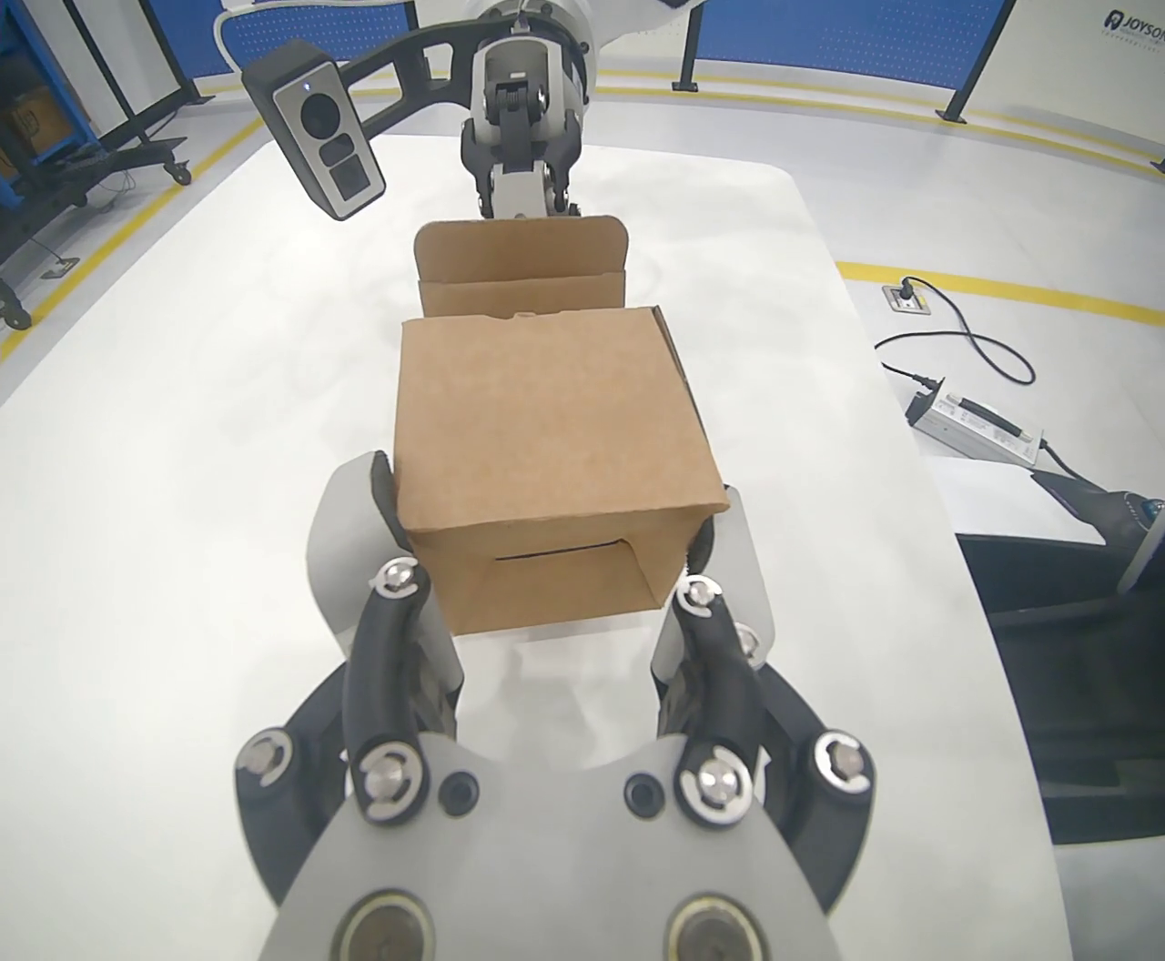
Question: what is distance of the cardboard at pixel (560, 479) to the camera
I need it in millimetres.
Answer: 103

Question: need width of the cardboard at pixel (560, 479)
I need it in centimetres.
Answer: 7.6

